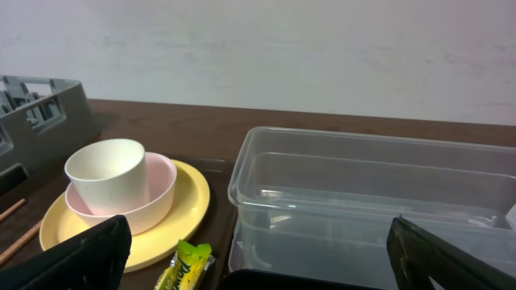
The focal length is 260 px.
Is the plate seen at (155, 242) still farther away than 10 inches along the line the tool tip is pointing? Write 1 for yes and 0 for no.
0
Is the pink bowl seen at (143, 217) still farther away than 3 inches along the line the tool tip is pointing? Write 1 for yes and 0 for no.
1
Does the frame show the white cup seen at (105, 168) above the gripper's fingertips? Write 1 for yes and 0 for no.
1
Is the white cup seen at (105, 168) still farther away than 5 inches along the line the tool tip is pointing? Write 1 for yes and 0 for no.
1
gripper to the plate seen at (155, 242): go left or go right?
Left
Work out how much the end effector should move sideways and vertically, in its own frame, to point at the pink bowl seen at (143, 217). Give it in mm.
Left by 121 millimeters and down by 116 millimeters
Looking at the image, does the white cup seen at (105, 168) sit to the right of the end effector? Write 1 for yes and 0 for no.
0
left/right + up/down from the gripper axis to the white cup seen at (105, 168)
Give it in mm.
Left by 169 millimeters and down by 75 millimeters
